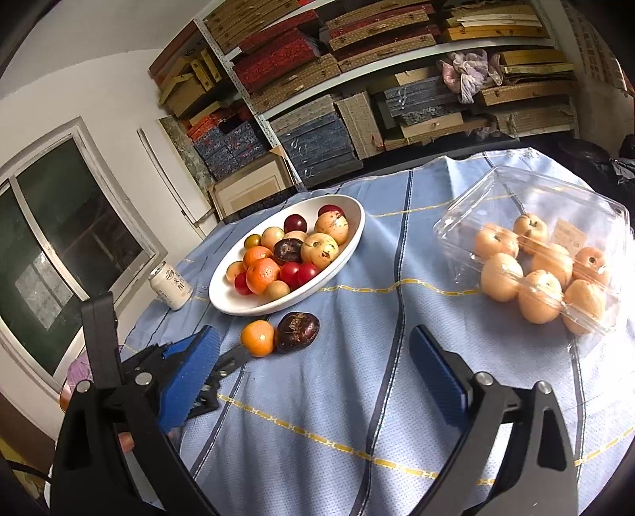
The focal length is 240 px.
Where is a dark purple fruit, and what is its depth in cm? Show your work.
Location: (298, 332)
Edge pixels: (275, 332), (318, 332)
Apparent size = 318 − 275 = 43 px
Real size ≈ 4.3 cm
Distance from the camera = focal length × real size / apparent size = 240 × 4.3 / 43 = 24.0 cm
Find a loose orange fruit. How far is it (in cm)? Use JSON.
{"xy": [258, 337], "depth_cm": 23.2}
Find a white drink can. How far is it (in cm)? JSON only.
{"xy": [172, 286], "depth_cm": 41.3}
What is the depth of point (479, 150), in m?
0.96
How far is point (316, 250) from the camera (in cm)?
27.8
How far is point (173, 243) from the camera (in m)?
1.39
